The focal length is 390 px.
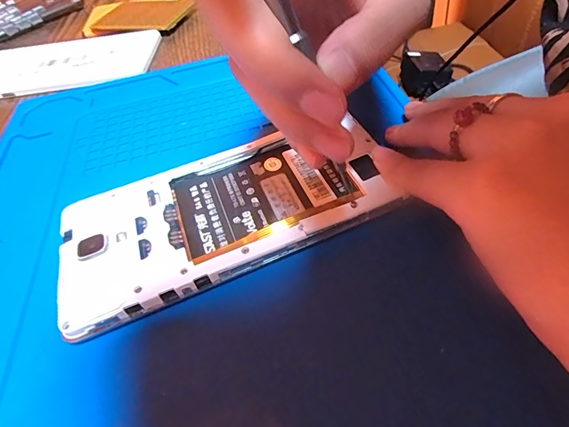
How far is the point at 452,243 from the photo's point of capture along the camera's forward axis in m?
0.143

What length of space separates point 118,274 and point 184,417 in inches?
2.31

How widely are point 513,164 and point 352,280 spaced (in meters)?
0.069

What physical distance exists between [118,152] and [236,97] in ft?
0.244

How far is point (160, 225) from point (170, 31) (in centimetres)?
22.9

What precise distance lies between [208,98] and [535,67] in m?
0.441

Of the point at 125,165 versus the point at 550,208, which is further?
the point at 125,165

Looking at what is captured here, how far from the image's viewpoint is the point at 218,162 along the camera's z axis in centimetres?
19.2

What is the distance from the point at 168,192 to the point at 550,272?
0.152 m

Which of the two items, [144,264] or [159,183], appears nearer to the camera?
[144,264]

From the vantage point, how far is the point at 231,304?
14.5cm

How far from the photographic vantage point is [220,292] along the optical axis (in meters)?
0.148

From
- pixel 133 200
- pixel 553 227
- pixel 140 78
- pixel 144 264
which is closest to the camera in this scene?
pixel 553 227

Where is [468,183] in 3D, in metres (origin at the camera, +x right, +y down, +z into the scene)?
(0.054, -0.009, 0.110)

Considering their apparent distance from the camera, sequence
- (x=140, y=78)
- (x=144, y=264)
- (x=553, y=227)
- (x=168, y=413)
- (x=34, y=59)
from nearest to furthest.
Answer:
1. (x=553, y=227)
2. (x=168, y=413)
3. (x=144, y=264)
4. (x=140, y=78)
5. (x=34, y=59)

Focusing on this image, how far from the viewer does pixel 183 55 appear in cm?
30.4

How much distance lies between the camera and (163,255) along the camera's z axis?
0.507 ft

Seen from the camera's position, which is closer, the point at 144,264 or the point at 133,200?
the point at 144,264

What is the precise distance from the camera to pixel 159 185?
0.186 meters

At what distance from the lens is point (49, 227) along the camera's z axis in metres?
0.191

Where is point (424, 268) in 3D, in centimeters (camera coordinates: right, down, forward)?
(5.3, 2.1, 14.2)

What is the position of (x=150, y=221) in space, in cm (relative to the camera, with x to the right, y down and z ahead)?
(-5.4, 0.4, 16.9)

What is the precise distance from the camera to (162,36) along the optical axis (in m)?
0.329
